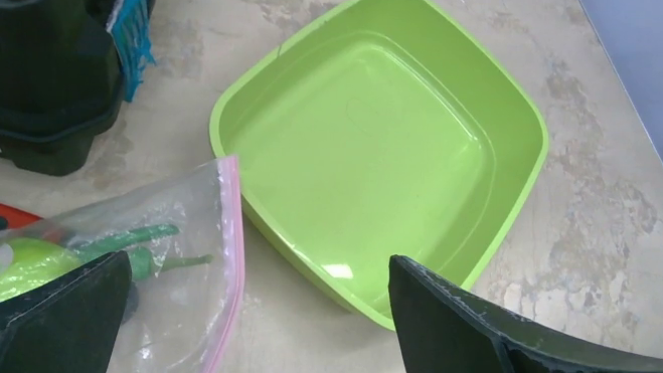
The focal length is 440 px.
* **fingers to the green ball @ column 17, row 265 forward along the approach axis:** 5 centimetres
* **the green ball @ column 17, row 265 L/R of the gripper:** Left
